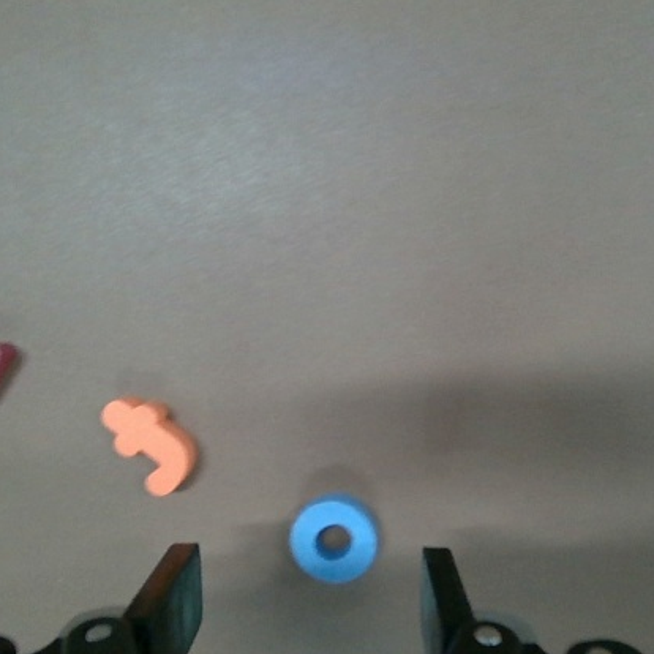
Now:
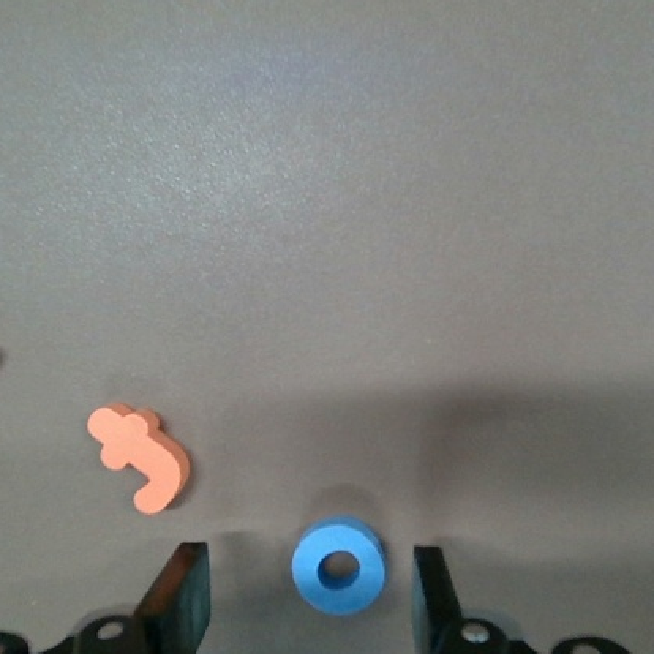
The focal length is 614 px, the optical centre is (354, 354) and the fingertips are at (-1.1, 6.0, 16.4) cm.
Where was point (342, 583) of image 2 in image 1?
[337, 554]
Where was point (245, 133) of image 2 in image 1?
[234, 146]
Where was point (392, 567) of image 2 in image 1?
[385, 539]
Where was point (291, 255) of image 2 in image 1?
[281, 255]
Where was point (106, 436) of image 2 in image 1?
[119, 427]
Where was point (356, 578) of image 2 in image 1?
[350, 549]
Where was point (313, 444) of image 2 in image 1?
[308, 428]
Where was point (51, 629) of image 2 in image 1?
[56, 620]
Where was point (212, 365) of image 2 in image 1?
[213, 359]
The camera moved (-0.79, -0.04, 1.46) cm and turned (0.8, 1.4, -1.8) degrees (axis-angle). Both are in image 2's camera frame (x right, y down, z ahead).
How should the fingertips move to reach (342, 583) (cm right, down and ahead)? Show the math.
In image 1: (337, 554)
Lens distortion: small
With the camera's turn undone = (337, 554) rotated by (-0.8, -1.4, 1.8) degrees = (315, 563)
Disparity in x = 315 − 342 = -27 px
Pixels from centre = 315 − 354 = -39 px
Depth = (focal length × move right − pixels from centre × move ahead) / disparity = (614 × (-0.79) − (-39) × 1.46) / (-27) = (-485.06 − (-56.94)) / (-27) = -428.12 / (-27) = 15.9 cm
Right of the camera = (x − centre x) × depth / focal length = (342 − 354) × 15.9 / 614 = -0.3 cm
Down from the camera = (y − centre y) × depth / focal length = (583 − 354) × 15.9 / 614 = 5.9 cm
Offset = (right, down, depth) − fingertips = (-0.3, 5.9, 15.9) − (-1.1, 6.0, 16.4) = (0.8, -0.1, -0.5) cm
Is that point where the fingertips would close? yes
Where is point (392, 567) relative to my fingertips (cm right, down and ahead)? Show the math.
In image 1: (385, 539)
Lens distortion: small
With the camera's turn undone = (385, 539) rotated by (-0.8, -1.4, 1.8) degrees = (364, 549)
Disparity in x = 364 − 392 = -28 px
Pixels from centre = 364 − 354 = 10 px
Depth = (focal length × move right − pixels from centre × move ahead) / disparity = (614 × (-0.79) − 10 × 1.46) / (-28) = (-485.06 − 14.6) / (-28) = -499.66 / (-28) = 17.8 cm
Right of the camera = (x − centre x) × depth / focal length = (392 − 354) × 17.8 / 614 = 1.1 cm
Down from the camera = (y − centre y) × depth / focal length = (567 − 354) × 17.8 / 614 = 6.2 cm
Offset = (right, down, depth) − fingertips = (1.1, 6.2, 17.8) − (-1.1, 6.0, 16.4) = (2.2, 0.2, 1.4) cm
Is that point where the fingertips would close? maybe
